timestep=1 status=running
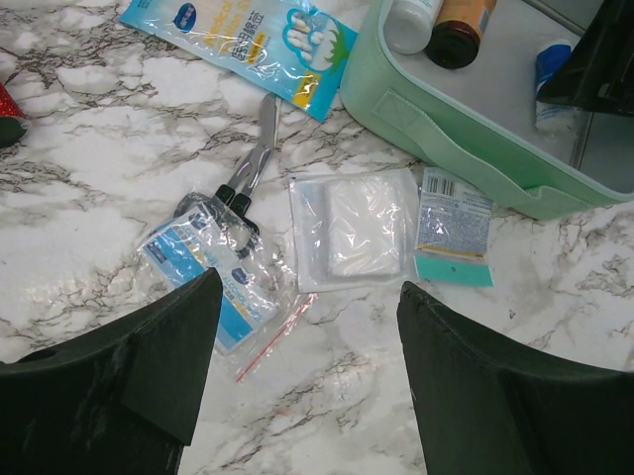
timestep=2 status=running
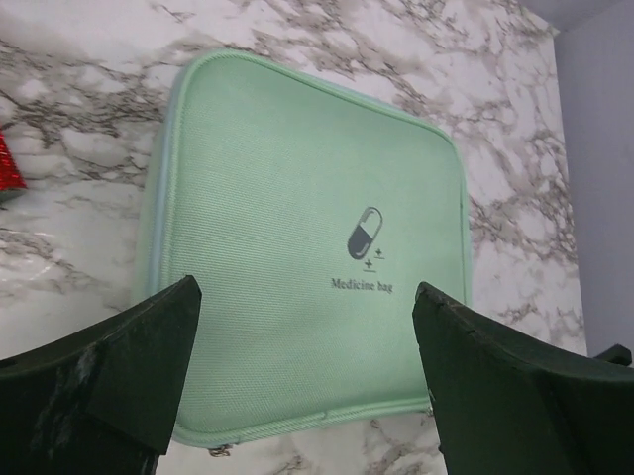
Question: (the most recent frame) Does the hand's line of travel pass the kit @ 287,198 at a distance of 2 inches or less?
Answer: Yes

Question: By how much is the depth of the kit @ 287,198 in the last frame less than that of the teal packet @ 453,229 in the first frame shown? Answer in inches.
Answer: 3.9 inches

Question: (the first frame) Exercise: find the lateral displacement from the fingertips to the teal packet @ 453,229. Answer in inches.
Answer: 4.7 inches right

